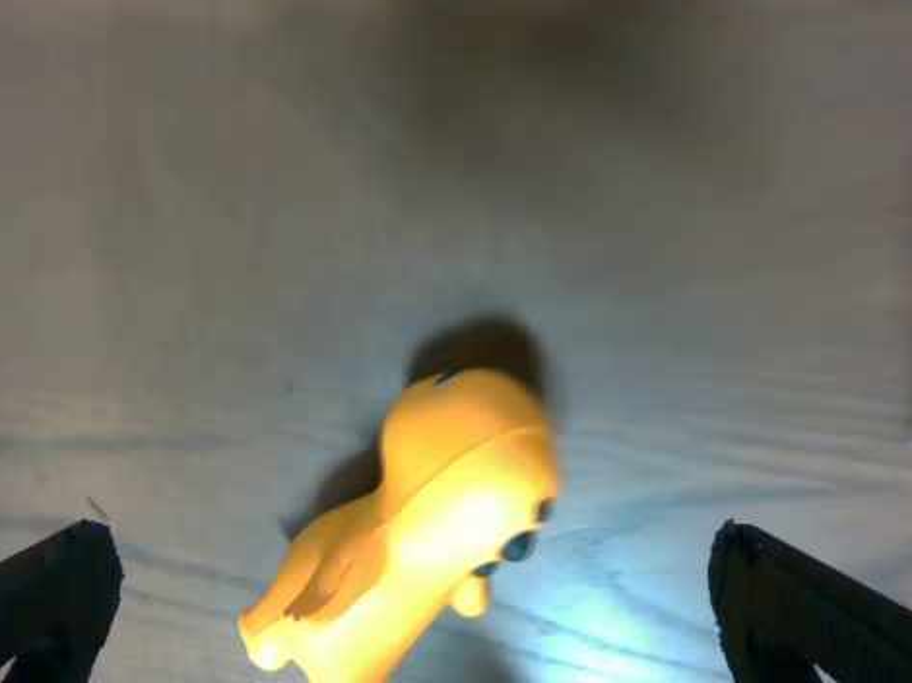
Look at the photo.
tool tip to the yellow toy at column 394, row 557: 11.7 cm
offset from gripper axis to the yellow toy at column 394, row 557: left: 0.3 cm, down: 8.4 cm
